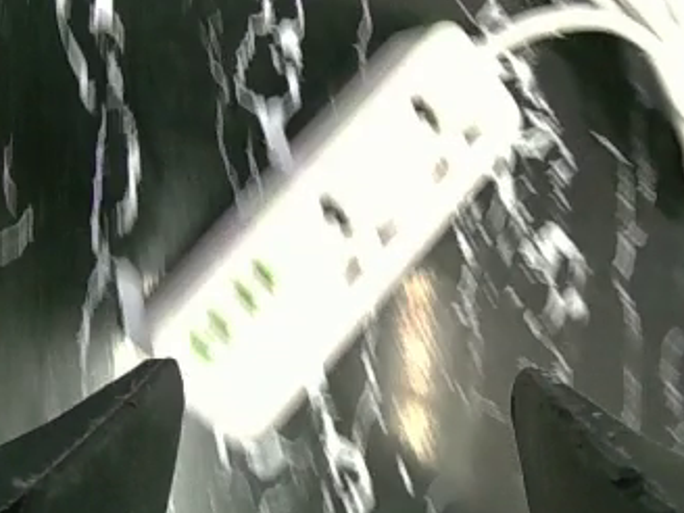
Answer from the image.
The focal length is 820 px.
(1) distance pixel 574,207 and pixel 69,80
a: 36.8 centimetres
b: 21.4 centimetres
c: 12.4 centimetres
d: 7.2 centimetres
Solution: b
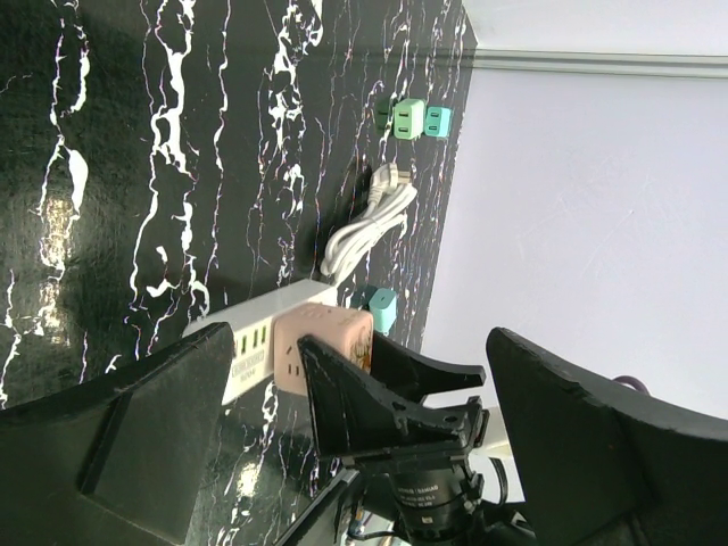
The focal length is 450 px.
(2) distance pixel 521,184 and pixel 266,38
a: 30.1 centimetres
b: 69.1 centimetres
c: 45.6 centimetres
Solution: b
